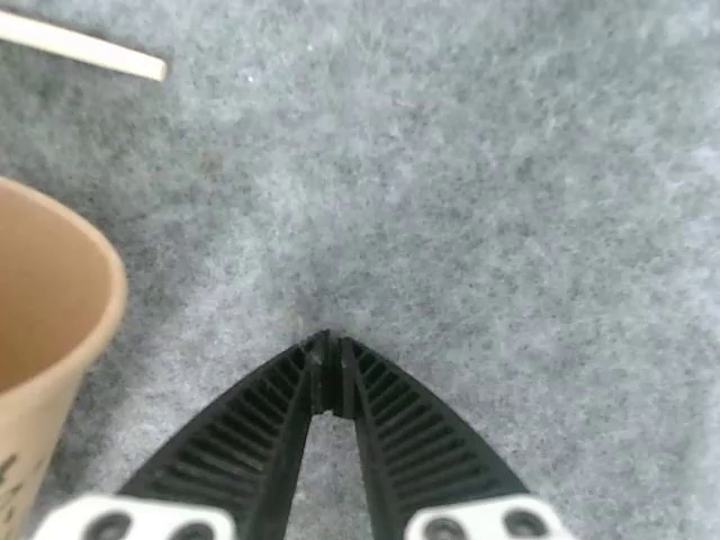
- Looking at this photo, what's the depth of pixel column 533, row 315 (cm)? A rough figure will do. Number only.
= 14
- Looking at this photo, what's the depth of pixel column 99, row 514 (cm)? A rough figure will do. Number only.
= 7
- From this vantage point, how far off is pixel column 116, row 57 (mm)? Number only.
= 123
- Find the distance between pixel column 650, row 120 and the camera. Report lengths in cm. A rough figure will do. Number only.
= 13
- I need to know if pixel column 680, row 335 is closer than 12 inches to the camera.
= yes
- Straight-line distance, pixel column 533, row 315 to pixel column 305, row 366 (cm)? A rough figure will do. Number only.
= 7
